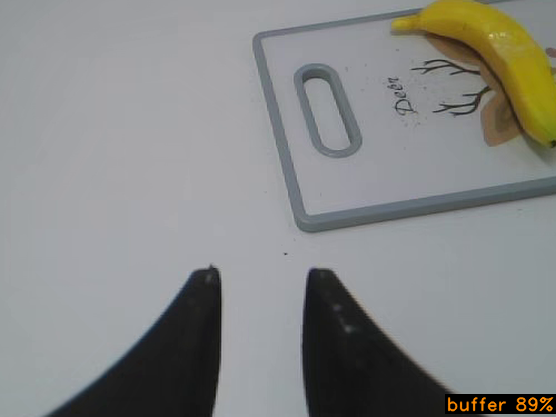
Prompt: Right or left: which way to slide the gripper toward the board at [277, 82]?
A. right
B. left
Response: A

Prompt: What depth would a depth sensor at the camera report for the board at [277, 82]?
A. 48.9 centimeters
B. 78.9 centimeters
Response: A

